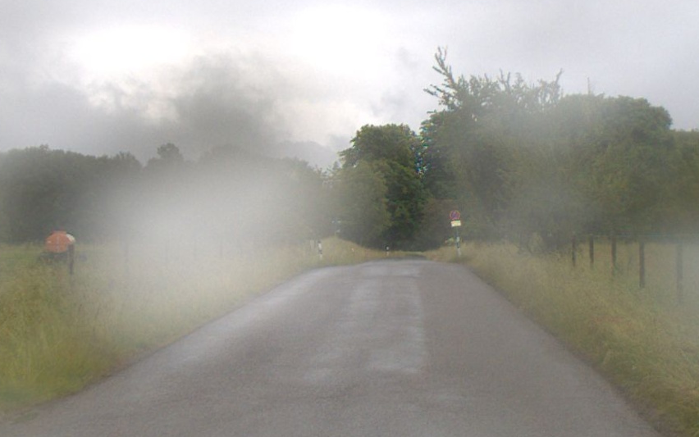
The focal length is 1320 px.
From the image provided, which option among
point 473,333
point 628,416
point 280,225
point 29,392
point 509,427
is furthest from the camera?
point 280,225

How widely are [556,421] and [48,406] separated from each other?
4585 millimetres

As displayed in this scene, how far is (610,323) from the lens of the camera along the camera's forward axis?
14.7 metres

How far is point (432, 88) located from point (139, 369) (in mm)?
45226

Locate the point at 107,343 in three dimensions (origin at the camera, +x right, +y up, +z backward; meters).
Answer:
(-2.63, -1.30, -14.74)

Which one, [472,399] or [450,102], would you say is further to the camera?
[450,102]

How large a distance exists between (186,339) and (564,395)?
7.75 metres

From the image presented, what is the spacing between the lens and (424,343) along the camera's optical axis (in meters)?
16.0

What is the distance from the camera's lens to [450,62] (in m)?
56.3

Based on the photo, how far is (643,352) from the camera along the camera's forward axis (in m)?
13.5

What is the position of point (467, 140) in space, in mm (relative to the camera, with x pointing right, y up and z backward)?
(4890, 3086, -54748)

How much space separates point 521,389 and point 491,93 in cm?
4612

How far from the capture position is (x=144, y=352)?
1628cm

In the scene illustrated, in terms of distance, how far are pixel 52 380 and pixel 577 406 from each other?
4.94m

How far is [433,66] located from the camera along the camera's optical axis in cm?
5645

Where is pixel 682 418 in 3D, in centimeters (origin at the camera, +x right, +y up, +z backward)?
(274, -157, -1076)

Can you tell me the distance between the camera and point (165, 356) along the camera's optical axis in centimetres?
1544

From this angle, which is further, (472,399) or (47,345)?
(47,345)

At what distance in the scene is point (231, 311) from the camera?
76.5ft

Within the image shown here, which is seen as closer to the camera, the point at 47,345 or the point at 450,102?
the point at 47,345

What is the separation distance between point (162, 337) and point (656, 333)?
761 cm

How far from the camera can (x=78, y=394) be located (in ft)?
41.7

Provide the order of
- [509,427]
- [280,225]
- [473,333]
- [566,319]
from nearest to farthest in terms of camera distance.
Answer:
1. [509,427]
2. [473,333]
3. [566,319]
4. [280,225]
